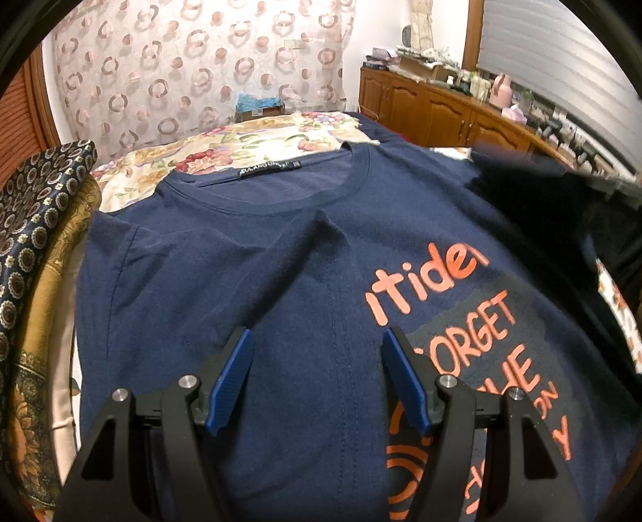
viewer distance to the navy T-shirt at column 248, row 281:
13.7 centimetres
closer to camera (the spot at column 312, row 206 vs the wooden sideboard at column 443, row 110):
The spot at column 312, row 206
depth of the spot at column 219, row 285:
14.2 centimetres
